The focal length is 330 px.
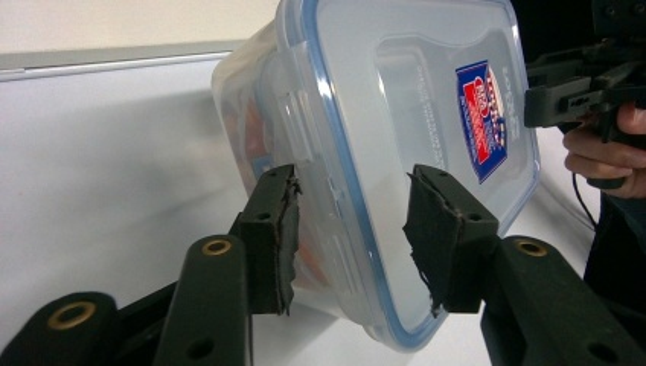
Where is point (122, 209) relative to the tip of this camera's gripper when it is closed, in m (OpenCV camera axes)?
(-0.094, 0.009, 0.027)

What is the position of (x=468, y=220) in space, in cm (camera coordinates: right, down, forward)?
(3.3, 0.8, 7.4)

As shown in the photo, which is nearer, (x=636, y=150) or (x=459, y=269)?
(x=459, y=269)

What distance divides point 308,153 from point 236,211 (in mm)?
84

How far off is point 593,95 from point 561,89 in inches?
0.95

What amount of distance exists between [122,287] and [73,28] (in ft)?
0.400

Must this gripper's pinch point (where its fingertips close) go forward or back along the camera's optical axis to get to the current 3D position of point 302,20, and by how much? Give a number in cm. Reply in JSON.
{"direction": "back", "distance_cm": 2.5}

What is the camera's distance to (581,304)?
5.4 cm

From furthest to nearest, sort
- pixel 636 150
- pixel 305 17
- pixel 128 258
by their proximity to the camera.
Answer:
pixel 636 150 → pixel 128 258 → pixel 305 17

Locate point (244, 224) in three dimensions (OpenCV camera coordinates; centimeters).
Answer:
(-1.8, 0.9, 7.4)

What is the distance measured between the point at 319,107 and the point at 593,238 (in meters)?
0.454

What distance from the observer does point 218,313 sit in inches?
2.09

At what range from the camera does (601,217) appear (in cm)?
41.5

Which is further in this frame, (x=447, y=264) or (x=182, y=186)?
(x=182, y=186)

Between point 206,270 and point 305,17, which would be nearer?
point 206,270

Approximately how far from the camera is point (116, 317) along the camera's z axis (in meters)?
0.059

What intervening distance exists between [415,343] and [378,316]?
0.028 m

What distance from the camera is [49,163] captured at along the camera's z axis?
0.132m

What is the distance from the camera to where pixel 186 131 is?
171 millimetres

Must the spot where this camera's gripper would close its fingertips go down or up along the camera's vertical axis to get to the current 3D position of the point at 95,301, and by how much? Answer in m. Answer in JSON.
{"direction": "down", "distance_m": 0.019}

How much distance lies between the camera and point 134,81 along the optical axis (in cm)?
16.9

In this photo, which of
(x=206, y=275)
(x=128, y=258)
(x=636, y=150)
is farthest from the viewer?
(x=636, y=150)

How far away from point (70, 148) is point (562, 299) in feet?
0.568

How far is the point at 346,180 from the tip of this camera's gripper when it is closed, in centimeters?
2.2

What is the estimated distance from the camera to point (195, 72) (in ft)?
0.629

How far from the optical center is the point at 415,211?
0.098 metres

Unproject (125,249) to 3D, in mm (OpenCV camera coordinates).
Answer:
(-79, 26, 132)
